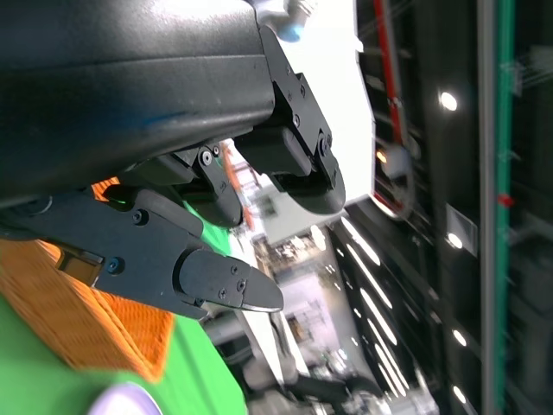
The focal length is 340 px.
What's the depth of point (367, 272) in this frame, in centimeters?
553.4 cm.
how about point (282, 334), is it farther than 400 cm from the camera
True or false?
False.
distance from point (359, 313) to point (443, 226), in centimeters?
229.5 cm.
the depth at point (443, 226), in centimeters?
400.8 cm.
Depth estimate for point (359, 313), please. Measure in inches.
220.7 in.
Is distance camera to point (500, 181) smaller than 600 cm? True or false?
True.
